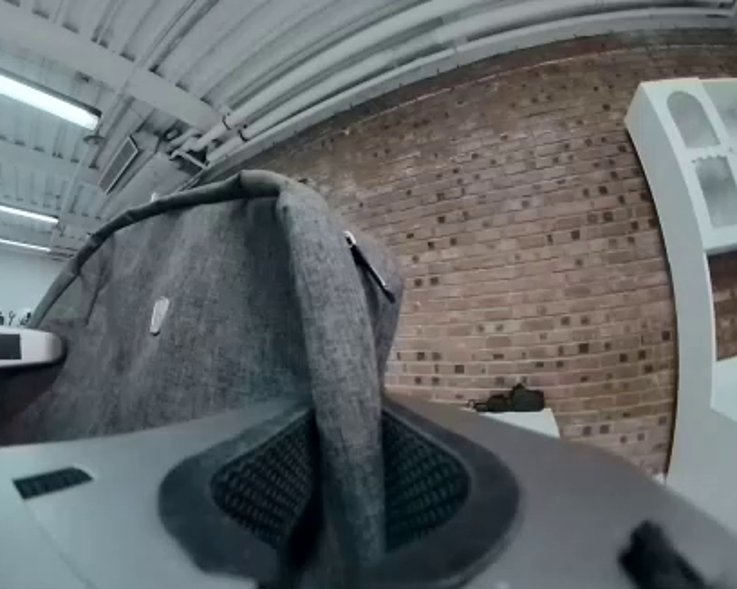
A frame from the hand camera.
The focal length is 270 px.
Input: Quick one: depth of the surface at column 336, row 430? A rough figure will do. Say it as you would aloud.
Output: nine centimetres
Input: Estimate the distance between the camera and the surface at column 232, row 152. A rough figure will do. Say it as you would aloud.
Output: one hundred eighty-seven centimetres
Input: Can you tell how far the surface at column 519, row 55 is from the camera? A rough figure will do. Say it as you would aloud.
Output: one hundred ten centimetres
